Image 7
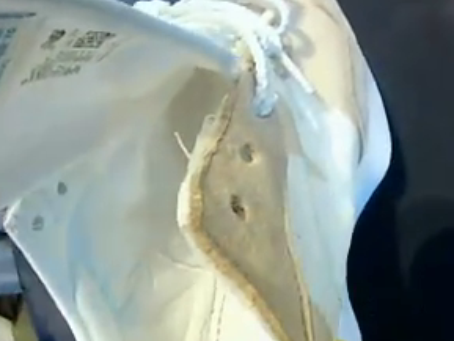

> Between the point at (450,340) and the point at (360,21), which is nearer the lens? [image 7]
The point at (450,340)
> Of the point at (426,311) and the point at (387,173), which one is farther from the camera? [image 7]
The point at (387,173)
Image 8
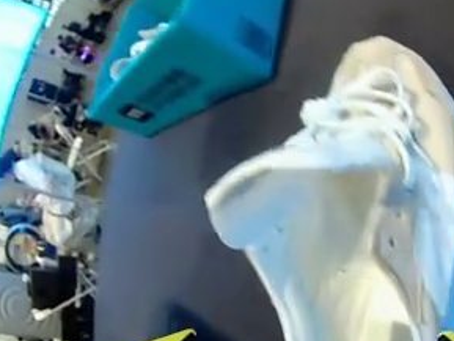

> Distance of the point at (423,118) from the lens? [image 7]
179 millimeters
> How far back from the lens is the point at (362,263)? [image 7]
181 millimeters
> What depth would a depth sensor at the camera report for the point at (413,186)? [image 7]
173 millimeters
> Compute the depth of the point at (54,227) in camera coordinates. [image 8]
2409 millimeters
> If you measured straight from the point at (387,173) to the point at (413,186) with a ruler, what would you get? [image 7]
19 millimeters
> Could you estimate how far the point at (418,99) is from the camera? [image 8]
175 millimeters
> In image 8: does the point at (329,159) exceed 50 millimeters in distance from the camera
Yes
